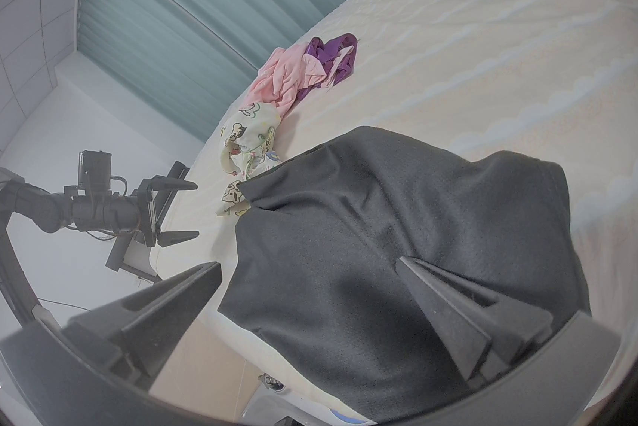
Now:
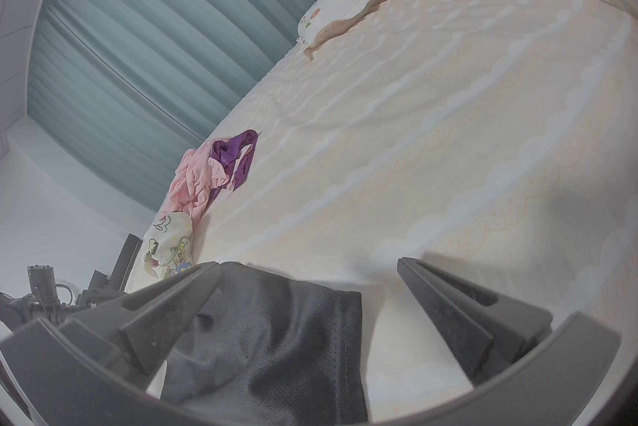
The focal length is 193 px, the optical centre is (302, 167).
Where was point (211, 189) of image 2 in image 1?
[299, 90]
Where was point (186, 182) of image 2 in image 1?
[273, 79]
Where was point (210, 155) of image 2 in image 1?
[306, 51]
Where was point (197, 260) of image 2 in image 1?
[286, 154]
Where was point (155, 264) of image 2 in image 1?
[236, 151]
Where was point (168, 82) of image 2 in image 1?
[229, 12]
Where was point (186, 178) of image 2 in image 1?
[273, 75]
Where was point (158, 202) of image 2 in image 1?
[208, 134]
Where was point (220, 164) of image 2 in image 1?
[317, 60]
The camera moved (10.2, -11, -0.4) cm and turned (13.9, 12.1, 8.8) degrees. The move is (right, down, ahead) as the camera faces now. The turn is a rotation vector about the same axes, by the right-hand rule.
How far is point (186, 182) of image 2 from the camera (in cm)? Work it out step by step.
In image 1: (273, 79)
Lens distortion: too large to triangulate
Depth by eye ≈ 41.6 cm
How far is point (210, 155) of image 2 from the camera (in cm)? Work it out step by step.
In image 1: (306, 51)
Lens distortion: too large to triangulate
Depth by eye ≈ 40.4 cm
